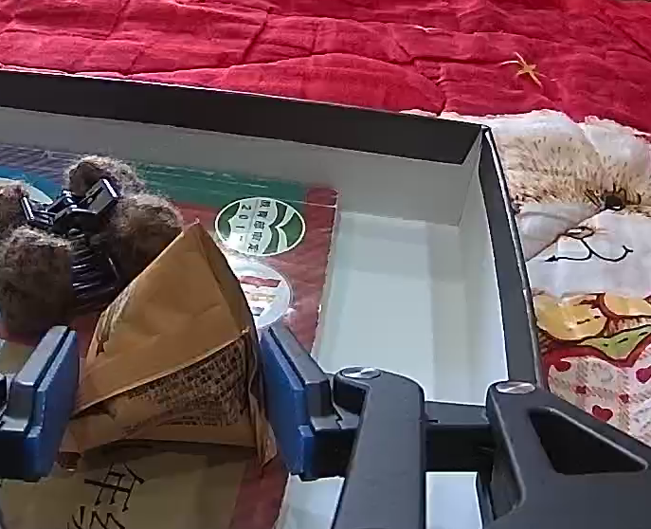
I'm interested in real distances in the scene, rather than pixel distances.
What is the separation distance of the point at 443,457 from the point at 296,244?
0.136m

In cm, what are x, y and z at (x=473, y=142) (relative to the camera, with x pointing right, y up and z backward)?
(5.1, 4.0, -23.6)

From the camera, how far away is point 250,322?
13.1cm

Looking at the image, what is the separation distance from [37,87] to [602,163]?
23.6cm

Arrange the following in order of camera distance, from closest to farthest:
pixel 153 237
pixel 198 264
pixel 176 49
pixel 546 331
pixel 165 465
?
1. pixel 198 264
2. pixel 165 465
3. pixel 153 237
4. pixel 546 331
5. pixel 176 49

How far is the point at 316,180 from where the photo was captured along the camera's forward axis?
0.247 m

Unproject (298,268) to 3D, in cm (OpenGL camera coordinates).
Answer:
(-0.8, -0.1, -21.7)

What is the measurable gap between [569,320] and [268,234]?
0.102 meters

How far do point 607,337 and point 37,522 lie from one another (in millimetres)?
172

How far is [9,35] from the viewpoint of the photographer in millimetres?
351

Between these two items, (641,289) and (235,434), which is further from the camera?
(641,289)

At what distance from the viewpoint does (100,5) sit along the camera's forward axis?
0.375 metres

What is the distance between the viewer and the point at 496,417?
9.1 cm

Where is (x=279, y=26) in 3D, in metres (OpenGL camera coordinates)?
(-0.024, 0.136, -0.389)

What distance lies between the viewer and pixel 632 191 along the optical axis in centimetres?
28.6

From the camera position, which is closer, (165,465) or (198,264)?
(198,264)

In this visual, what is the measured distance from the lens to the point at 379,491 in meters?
0.073

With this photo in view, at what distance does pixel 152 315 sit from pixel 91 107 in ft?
0.463

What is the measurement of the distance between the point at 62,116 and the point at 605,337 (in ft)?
0.671

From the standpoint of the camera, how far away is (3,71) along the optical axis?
0.777 ft

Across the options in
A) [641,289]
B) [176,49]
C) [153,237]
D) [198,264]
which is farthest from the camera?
[176,49]

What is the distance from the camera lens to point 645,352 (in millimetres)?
206

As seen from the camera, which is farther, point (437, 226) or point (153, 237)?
point (437, 226)
